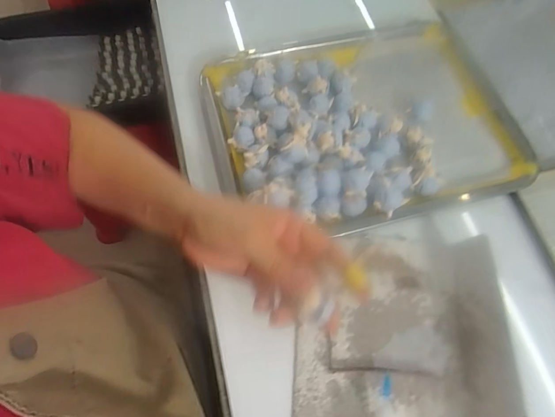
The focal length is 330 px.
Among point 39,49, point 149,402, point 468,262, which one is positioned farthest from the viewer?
point 39,49

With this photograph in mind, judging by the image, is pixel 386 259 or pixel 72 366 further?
pixel 386 259

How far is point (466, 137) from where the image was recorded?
1.316ft

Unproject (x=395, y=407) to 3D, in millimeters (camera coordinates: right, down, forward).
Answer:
(105, 176, 294)

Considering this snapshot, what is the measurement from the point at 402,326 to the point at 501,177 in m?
0.21

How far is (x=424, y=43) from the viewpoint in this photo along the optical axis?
1.447 ft

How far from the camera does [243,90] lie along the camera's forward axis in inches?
15.70

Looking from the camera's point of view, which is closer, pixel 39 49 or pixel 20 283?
pixel 20 283

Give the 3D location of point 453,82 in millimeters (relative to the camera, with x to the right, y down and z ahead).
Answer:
(225, -161, 426)

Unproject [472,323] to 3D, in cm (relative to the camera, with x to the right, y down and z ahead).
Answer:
(18.0, 10.6, 30.5)

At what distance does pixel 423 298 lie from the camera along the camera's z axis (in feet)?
1.07

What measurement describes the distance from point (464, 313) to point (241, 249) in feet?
0.76

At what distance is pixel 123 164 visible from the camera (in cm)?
29.6

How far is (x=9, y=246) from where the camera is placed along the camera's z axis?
0.669ft

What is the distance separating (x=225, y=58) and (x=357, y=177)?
0.23m

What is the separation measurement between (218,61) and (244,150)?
0.14m

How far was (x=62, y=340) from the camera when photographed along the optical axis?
7.63 inches

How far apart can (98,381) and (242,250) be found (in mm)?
118

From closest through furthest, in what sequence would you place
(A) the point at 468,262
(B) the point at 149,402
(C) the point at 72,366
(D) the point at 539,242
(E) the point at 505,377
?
1. (C) the point at 72,366
2. (B) the point at 149,402
3. (E) the point at 505,377
4. (A) the point at 468,262
5. (D) the point at 539,242

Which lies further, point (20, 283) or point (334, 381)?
point (334, 381)

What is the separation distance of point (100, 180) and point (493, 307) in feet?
1.20

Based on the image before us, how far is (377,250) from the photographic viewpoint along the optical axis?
1.122 ft

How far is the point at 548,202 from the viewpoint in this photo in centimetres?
37.1
